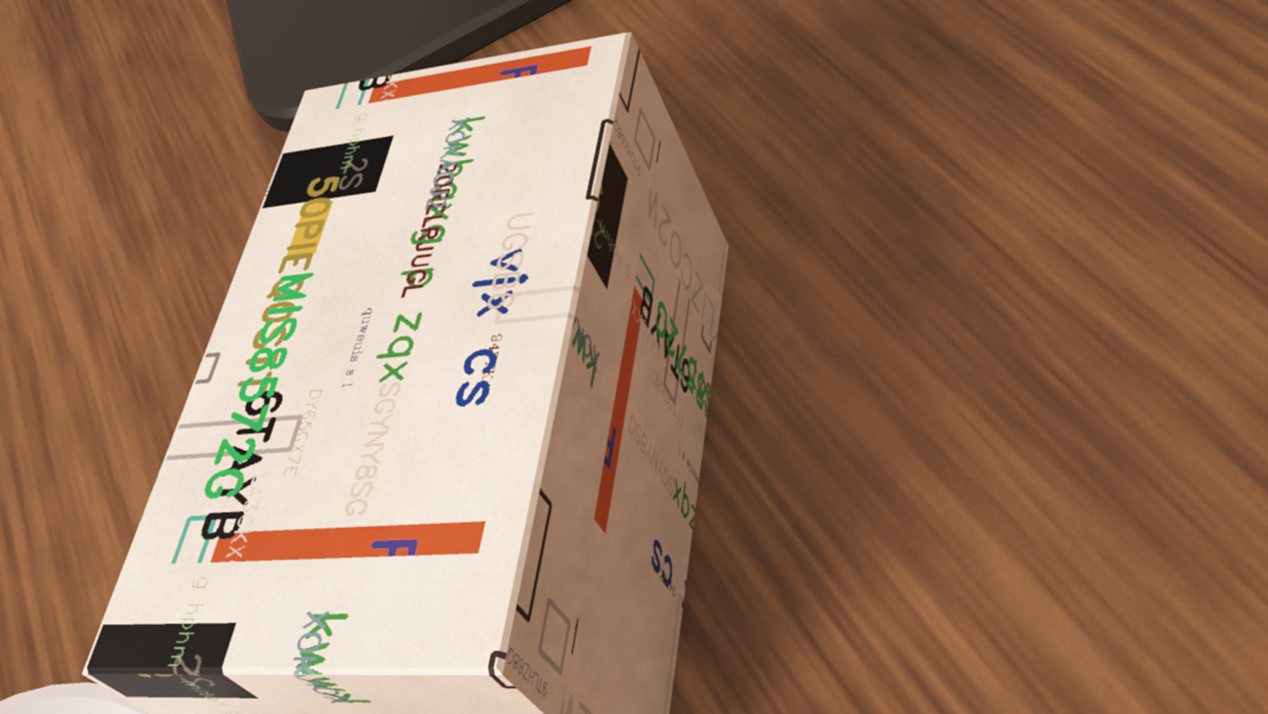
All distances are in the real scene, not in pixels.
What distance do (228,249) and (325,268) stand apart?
0.449 ft

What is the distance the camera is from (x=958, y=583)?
0.795 feet

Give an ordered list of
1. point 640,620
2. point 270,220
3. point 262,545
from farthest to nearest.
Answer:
point 270,220, point 640,620, point 262,545

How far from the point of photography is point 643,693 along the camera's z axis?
0.235 metres

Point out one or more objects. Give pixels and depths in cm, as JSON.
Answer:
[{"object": "box", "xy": [442, 411], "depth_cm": 21.7}]

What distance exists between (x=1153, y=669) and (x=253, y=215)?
264 millimetres

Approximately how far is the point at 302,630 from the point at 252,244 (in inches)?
3.49

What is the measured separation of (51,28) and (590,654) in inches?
14.67

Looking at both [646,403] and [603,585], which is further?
[646,403]

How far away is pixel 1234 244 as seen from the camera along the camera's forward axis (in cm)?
26.3

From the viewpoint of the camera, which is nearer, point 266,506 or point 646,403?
point 266,506

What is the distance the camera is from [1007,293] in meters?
0.275

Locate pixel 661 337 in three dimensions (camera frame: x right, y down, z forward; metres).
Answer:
(0.005, -0.004, 0.259)

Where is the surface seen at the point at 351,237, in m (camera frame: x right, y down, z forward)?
(-0.053, -0.022, 0.250)

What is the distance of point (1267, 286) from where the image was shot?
25.5 centimetres

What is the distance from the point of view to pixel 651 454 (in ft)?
0.816

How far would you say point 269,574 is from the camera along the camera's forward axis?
0.688 ft

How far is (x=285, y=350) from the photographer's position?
0.238 m
